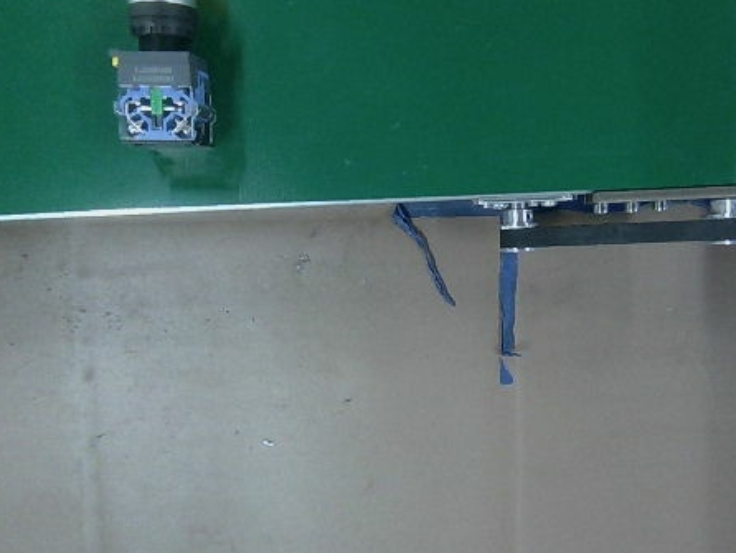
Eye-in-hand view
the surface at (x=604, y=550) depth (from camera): 0.436 meters
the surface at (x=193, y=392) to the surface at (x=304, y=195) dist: 0.154 meters
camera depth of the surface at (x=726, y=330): 0.422 meters
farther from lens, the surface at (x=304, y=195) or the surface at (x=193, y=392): The surface at (x=193, y=392)
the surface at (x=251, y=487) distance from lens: 0.456 meters
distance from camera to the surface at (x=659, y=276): 0.425 meters
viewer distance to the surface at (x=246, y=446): 0.455 meters
